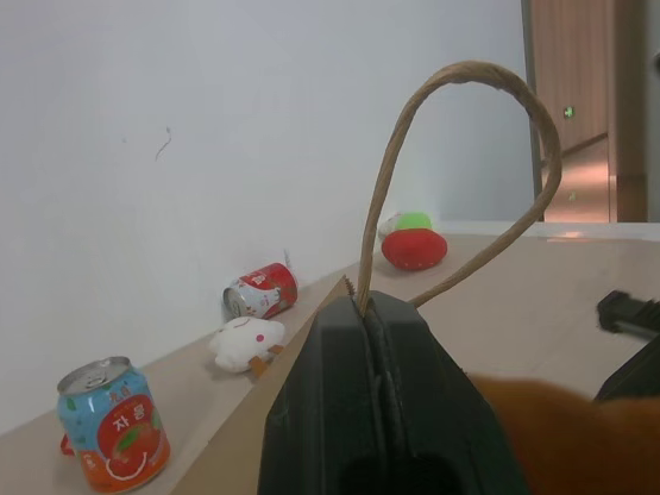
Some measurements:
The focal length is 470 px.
Query: Toward the juice can near [106, 405], does the twisted handle near [510, 80] need to move up or down in the image?
1. down
2. up
Result: 1.
Query: The juice can near [106, 405]: which way does the twisted handle near [510, 80] have to move to get there, right or left?
1. left
2. right
Result: 1.
Query: Would a person carrying the toy near [249, 342] over to the juice can near [106, 405] have to move it toward the right or the left side of the photo?
1. right
2. left
Result: 2.
